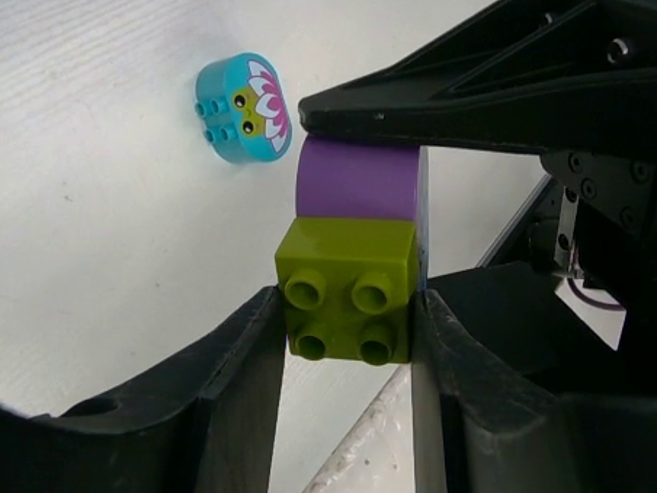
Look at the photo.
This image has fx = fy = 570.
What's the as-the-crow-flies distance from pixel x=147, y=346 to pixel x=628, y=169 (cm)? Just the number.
27
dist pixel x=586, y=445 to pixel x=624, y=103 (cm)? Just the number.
9
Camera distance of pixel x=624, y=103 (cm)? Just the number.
11
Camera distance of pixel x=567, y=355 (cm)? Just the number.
17
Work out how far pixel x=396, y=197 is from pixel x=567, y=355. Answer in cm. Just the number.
8
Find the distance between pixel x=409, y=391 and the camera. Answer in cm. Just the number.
48
